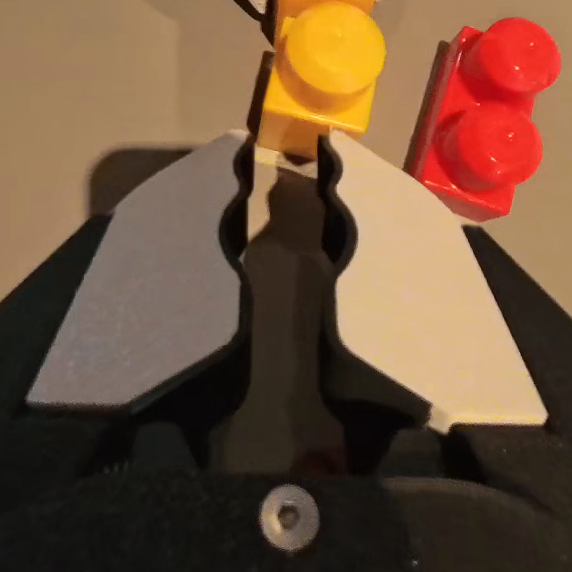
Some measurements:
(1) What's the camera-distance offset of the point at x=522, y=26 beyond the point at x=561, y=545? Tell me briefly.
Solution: I'd say 8.8 centimetres.
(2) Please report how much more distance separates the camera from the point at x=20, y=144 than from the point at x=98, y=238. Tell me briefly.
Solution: It's 7.6 centimetres deeper.
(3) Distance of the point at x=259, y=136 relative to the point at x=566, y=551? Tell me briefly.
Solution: I'd say 13.6 centimetres.
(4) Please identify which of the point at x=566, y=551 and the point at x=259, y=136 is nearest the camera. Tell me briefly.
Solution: It looks like the point at x=566, y=551 is nearer.
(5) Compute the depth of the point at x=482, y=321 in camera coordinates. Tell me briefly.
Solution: 8.0 centimetres or so.
